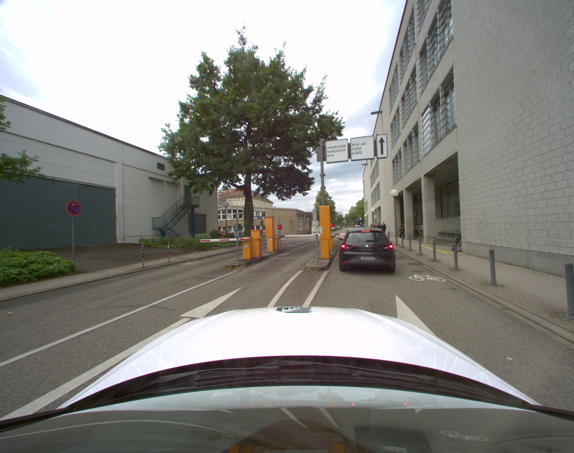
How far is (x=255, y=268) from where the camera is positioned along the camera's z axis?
8.20 metres

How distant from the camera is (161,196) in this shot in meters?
20.5

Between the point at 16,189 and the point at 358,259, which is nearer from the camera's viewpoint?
the point at 358,259

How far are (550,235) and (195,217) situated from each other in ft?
86.1

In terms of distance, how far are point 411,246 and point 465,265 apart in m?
7.08

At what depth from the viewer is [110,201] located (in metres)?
16.0

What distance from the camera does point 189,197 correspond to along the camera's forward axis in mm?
23860

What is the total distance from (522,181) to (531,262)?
93.3 inches

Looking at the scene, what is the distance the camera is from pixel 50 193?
12.9 metres

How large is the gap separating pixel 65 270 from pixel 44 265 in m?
0.61

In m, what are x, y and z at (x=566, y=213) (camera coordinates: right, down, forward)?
(6.59, -0.28, 5.13)

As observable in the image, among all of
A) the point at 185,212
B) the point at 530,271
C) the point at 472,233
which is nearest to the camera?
the point at 530,271

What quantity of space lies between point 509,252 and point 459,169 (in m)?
4.58

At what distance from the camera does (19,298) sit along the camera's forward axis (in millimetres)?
5564

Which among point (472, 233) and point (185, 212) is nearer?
point (472, 233)

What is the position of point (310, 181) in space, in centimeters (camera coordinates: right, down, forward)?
(194, -435, 2169)

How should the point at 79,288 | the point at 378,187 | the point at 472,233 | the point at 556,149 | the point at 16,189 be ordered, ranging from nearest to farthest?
1. the point at 556,149
2. the point at 79,288
3. the point at 472,233
4. the point at 16,189
5. the point at 378,187

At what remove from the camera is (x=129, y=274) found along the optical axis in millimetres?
8316

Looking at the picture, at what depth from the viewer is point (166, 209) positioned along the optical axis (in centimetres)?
2098

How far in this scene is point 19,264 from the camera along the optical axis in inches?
279

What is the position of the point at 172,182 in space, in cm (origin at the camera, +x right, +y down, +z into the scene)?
(-1199, -424, 2167)

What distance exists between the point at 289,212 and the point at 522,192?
33711mm

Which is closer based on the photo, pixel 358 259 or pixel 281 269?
pixel 358 259
